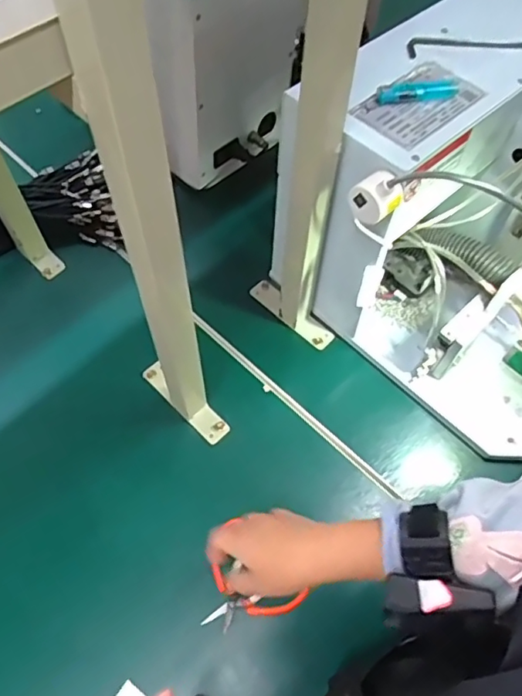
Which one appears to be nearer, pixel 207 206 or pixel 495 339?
pixel 495 339

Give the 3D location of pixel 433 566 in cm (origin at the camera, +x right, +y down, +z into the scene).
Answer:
(12.1, 15.3, 38.8)

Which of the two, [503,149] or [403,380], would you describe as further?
[403,380]

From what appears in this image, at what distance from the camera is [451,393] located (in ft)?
2.172

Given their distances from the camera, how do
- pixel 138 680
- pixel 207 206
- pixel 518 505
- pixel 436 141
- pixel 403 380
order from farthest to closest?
pixel 207 206, pixel 403 380, pixel 138 680, pixel 436 141, pixel 518 505

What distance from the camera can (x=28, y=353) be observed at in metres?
0.704

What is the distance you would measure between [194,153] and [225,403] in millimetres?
359

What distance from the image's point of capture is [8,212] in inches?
27.07

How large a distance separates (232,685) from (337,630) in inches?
5.00

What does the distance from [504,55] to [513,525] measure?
450 millimetres

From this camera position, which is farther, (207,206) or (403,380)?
(207,206)

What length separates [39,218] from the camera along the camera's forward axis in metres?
0.761

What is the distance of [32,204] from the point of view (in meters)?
0.768

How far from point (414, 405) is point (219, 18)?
50.3 centimetres

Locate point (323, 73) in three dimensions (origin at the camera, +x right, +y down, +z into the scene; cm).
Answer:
(4.9, -21.5, 43.4)

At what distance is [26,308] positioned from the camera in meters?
0.728

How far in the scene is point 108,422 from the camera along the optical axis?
0.633 m

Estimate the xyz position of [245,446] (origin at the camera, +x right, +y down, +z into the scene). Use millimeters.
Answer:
(-18, 114, 646)

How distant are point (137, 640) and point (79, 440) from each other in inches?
8.75

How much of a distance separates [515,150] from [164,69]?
1.426 feet

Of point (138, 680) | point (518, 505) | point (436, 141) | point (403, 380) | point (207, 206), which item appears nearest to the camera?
point (518, 505)

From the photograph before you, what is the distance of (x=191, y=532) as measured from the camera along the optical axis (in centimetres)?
62.3

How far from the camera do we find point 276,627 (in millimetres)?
618
